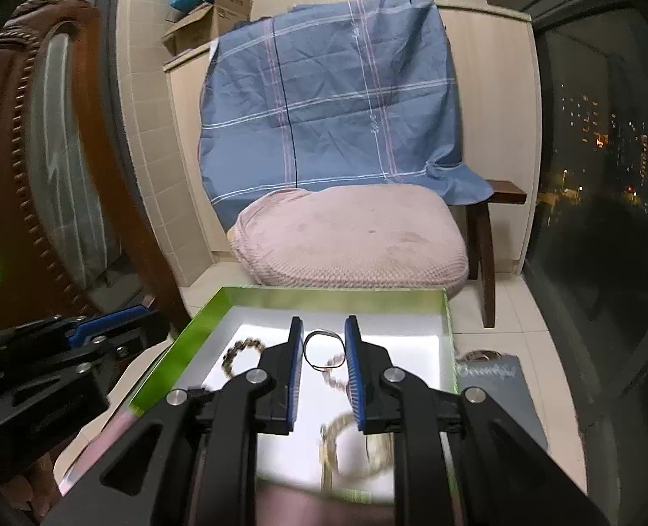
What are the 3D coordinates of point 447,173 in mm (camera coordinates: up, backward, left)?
(273, -724, -378)

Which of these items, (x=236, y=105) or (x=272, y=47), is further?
(x=236, y=105)

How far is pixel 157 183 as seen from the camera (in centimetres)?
98.4

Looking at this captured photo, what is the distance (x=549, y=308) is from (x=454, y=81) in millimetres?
876

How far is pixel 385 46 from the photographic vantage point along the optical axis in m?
0.629

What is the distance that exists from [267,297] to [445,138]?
0.766 meters

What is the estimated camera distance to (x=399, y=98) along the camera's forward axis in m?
0.723

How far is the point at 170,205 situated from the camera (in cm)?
107.6

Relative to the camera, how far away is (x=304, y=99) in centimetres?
78.5

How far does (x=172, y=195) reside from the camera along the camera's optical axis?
3.533ft

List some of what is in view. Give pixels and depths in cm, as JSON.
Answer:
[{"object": "blue checked cloth", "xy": [330, 102], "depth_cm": 77.7}, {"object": "pink cushion", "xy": [351, 245], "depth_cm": 35.8}]

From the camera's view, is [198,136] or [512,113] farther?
[198,136]

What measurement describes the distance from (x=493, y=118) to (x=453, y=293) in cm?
77.4

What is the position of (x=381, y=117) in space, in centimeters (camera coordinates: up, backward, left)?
(47.9, -77.2, -19.0)

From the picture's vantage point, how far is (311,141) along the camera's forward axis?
2.762ft

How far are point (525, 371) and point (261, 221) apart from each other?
85.1 cm

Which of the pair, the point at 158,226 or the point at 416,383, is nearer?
the point at 416,383

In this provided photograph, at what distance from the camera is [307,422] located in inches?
8.84
